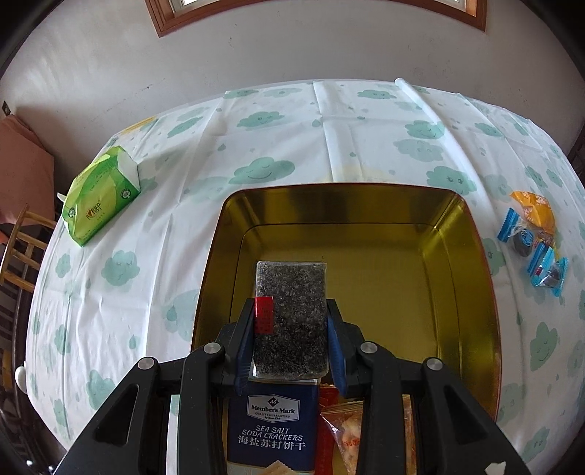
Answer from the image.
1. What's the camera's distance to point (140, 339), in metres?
0.160 metres
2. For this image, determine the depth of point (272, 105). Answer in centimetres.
30.4 centimetres
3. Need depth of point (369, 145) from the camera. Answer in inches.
9.1 inches
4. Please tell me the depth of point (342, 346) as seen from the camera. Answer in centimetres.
7.7 centimetres
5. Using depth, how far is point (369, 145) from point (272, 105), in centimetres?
17.8 centimetres
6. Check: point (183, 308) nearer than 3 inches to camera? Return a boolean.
false
